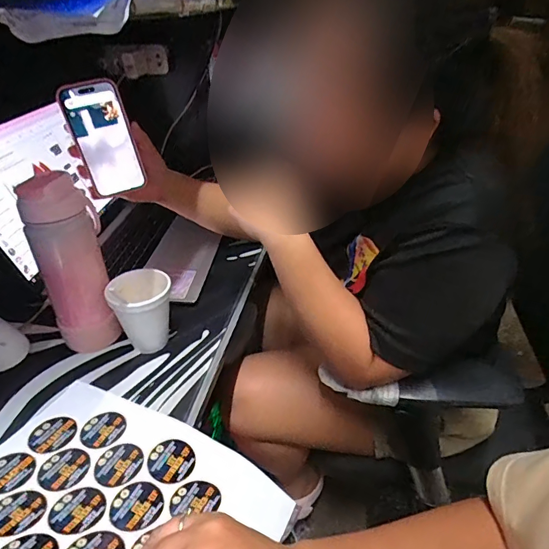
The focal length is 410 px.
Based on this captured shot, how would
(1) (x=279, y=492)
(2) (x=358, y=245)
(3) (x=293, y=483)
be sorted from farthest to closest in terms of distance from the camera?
(3) (x=293, y=483) → (2) (x=358, y=245) → (1) (x=279, y=492)

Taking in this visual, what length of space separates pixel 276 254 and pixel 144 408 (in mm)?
230

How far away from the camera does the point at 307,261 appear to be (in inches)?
19.11

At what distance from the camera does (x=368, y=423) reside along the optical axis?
0.654 m

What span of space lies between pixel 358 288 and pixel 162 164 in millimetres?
330

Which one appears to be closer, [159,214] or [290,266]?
[290,266]

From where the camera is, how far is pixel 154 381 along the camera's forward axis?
498 millimetres

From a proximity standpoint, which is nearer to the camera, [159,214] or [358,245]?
[358,245]

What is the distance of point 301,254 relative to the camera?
486 millimetres

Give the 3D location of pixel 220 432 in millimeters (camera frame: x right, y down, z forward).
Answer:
(-93, 270, 710)

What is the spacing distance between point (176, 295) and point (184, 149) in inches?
22.07

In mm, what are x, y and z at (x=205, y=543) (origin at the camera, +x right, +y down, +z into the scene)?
(-44, 169, 262)

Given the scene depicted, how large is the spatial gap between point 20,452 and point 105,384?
0.107 metres

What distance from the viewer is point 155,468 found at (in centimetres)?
40.5

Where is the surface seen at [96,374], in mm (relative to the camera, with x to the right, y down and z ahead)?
(-219, 123, 508)

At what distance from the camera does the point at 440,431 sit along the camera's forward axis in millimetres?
643

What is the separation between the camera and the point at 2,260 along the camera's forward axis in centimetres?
58.3

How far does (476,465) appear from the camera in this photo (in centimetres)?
76.7

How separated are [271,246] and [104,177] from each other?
26.2 cm

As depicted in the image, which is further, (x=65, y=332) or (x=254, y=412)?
(x=254, y=412)

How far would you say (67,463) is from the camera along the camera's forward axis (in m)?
0.407

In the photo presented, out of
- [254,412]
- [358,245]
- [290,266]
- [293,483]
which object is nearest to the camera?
[290,266]

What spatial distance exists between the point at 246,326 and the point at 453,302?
1.356ft
